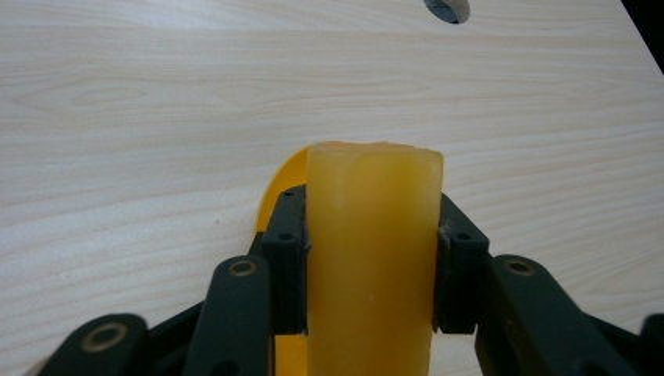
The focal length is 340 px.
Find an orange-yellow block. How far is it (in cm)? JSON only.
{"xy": [375, 182], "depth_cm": 7.4}
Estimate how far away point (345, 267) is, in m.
0.08
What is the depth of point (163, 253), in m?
0.17
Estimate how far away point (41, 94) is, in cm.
17.7
